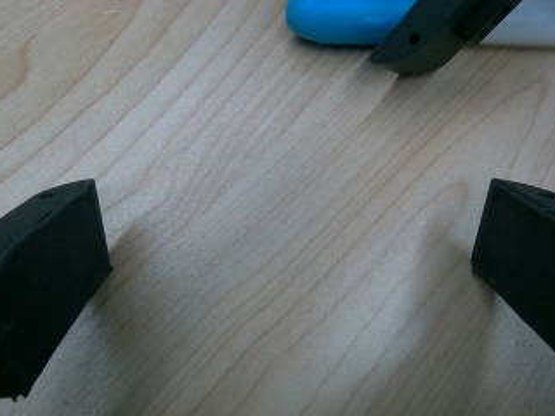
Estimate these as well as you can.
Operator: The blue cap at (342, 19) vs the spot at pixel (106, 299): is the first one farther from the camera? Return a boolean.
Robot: true
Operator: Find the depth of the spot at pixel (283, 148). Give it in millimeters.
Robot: Around 107 millimeters.
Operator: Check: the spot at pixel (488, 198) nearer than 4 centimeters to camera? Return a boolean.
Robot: false
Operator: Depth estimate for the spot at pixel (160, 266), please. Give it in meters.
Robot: 0.09 meters from the camera.
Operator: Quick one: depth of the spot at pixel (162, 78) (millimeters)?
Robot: It's roughly 114 millimeters from the lens.
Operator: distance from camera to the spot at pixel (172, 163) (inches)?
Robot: 4 inches, roughly.
